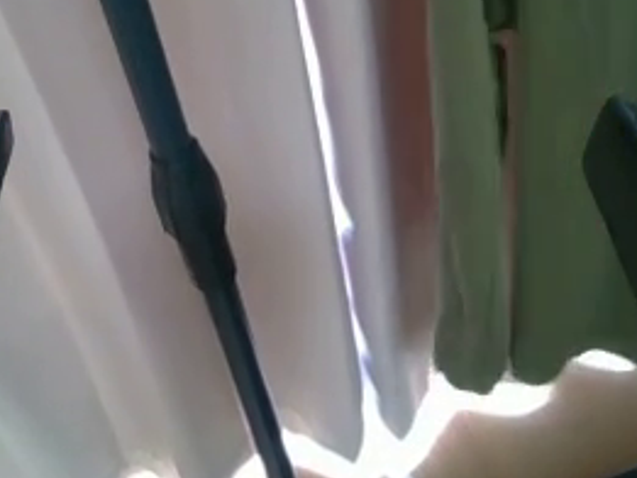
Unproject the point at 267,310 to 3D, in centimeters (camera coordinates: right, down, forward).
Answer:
(-5.2, 6.8, 77.7)

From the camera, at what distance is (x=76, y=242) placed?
24.88 inches

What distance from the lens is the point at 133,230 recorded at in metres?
0.652

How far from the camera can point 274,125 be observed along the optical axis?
60.6 centimetres

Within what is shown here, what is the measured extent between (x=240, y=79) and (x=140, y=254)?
19.6 cm

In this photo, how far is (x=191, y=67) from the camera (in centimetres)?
54.6

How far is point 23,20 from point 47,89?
0.183 ft

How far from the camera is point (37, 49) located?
19.90 inches

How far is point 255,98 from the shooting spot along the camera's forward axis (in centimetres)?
58.2

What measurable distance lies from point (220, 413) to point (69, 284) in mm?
309

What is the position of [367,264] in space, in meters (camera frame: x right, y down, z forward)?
(0.042, 0.022, 0.750)

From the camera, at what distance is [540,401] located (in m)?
1.165

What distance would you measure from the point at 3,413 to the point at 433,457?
0.598 m

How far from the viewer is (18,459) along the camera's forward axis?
2.737 ft

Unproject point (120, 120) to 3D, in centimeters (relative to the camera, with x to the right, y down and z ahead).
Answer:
(-15.0, -9.0, 58.2)

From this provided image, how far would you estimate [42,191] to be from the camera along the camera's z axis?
1.906 feet

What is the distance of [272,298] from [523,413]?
0.550m
